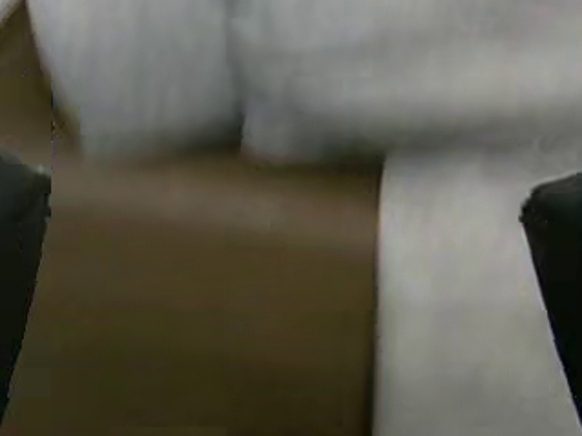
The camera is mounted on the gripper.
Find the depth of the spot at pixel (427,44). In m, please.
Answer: 0.172 meters, roughly.
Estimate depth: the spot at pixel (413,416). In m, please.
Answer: The depth is 0.204 meters.
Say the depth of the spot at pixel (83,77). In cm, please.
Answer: Around 17.0 centimeters.
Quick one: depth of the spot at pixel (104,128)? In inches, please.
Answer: It's roughly 7.1 inches from the lens.
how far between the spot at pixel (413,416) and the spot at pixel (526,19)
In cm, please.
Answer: It's about 10.6 centimeters.
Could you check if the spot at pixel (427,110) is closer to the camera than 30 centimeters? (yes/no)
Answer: yes
